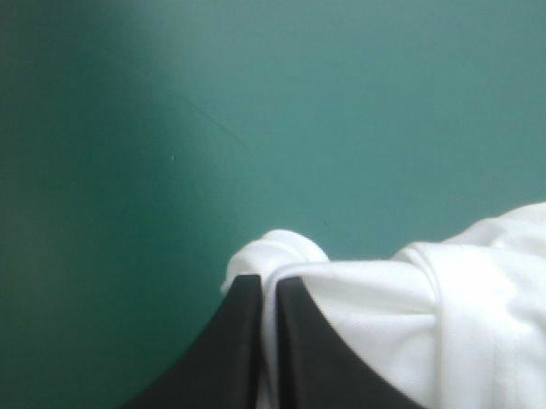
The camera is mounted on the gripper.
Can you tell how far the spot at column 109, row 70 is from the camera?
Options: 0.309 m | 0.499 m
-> 0.309 m
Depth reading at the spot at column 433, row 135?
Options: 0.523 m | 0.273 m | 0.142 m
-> 0.273 m
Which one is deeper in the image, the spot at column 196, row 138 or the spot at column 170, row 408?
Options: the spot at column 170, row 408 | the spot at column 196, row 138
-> the spot at column 196, row 138
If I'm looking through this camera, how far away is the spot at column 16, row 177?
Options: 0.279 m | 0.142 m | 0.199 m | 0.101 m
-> 0.279 m
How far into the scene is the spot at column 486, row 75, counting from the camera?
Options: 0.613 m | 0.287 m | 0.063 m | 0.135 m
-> 0.287 m
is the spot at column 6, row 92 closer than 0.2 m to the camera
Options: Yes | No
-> No
